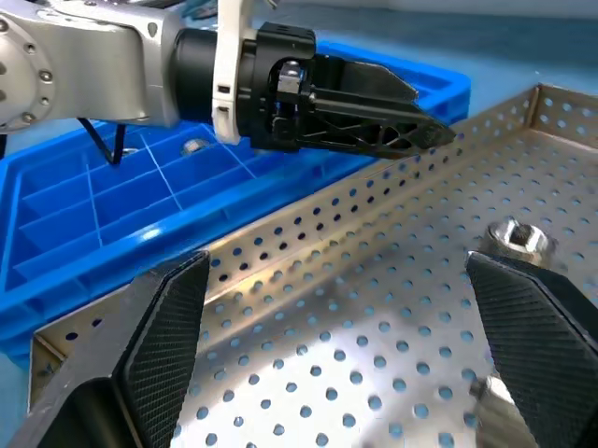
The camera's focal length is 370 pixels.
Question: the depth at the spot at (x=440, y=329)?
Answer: 0.194 m

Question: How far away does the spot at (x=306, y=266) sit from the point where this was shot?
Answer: 0.247 m

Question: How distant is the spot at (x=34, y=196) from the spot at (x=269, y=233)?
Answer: 0.221 m

